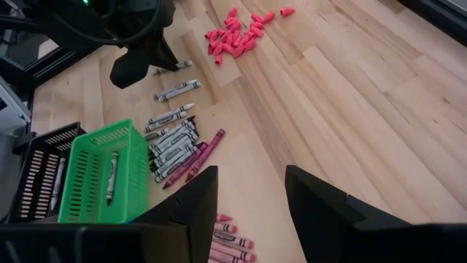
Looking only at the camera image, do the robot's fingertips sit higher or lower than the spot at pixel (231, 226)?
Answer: higher
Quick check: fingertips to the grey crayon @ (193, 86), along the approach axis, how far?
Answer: 0.313 metres
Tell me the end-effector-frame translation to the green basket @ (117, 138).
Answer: left: 0.194 metres, down: 0.086 metres and forward: 0.257 metres
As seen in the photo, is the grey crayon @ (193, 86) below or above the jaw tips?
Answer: above
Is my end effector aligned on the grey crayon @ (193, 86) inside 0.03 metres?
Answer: no
